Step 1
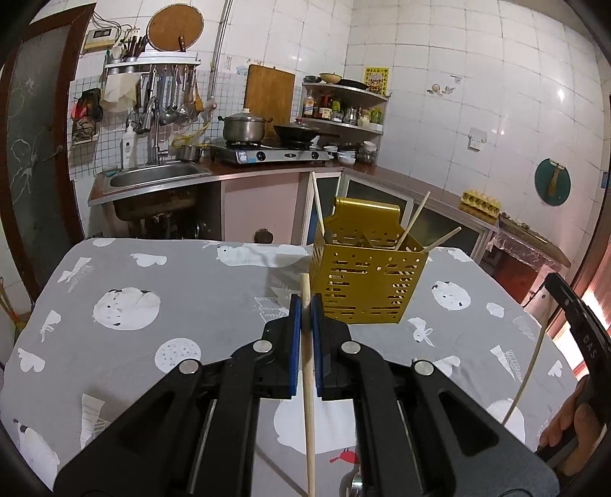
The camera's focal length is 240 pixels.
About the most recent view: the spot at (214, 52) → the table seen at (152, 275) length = 150.5 centimetres
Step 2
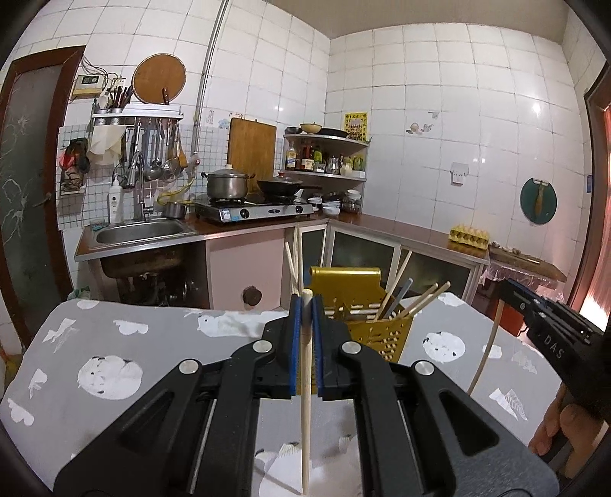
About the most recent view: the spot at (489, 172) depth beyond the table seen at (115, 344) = 102.3 centimetres
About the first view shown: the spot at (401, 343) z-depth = 30.7 centimetres
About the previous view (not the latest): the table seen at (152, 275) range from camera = 34.6 centimetres
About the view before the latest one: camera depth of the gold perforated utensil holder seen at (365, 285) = 30.5 centimetres
